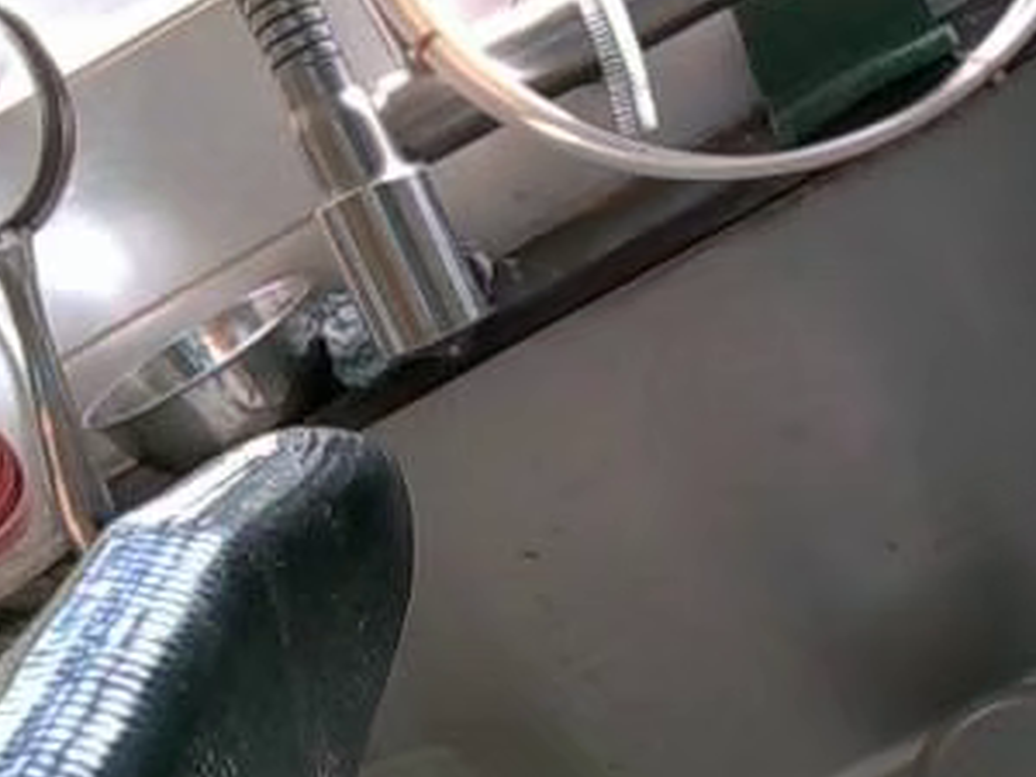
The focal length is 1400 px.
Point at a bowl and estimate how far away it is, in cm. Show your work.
Pixel: (240, 374)
Opposite edges: (109, 438), (307, 339)
Span in pixels = sqrt((307 - 109)^2 + (438 - 339)^2) = 221 px
Physical span: about 7.1 cm
Distance = focal length * physical span / span in pixels = 1400 * 7.1 / 221 = 45.0 cm
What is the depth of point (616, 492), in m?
0.473
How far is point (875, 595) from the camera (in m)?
0.505
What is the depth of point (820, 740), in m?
0.523
